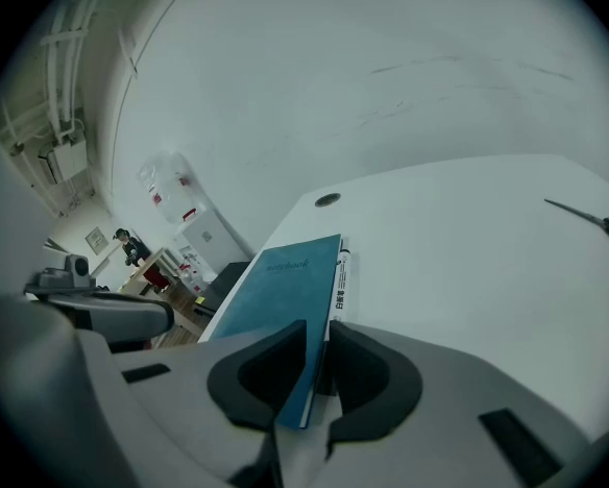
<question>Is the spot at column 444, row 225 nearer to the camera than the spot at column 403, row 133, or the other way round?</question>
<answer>The spot at column 444, row 225 is nearer.</answer>
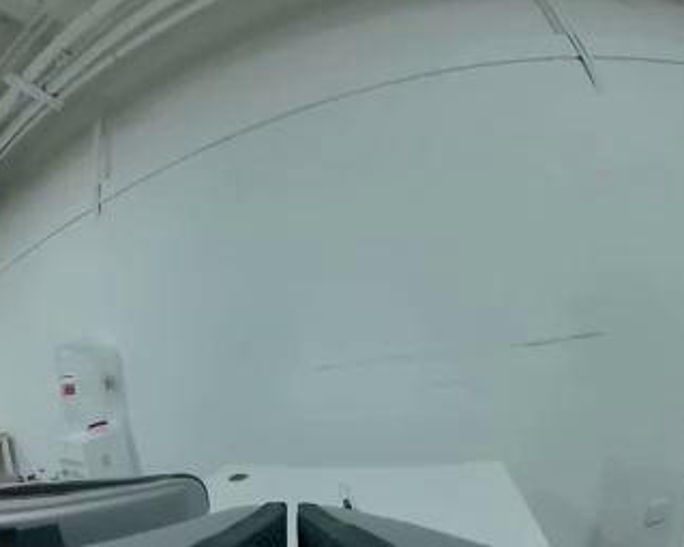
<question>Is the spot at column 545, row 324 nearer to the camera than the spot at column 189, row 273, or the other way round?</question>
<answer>The spot at column 545, row 324 is nearer.</answer>
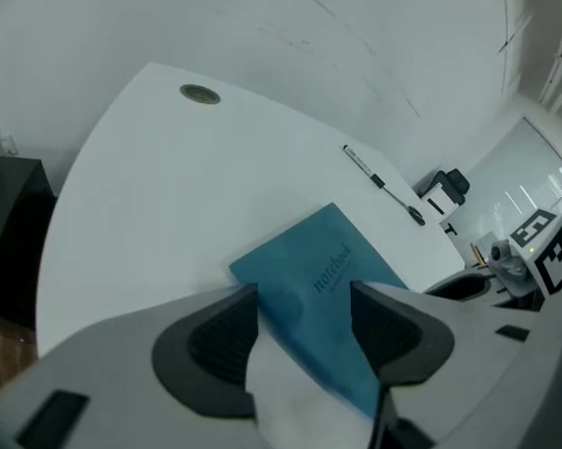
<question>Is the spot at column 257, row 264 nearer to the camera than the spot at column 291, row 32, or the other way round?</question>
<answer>The spot at column 257, row 264 is nearer.</answer>
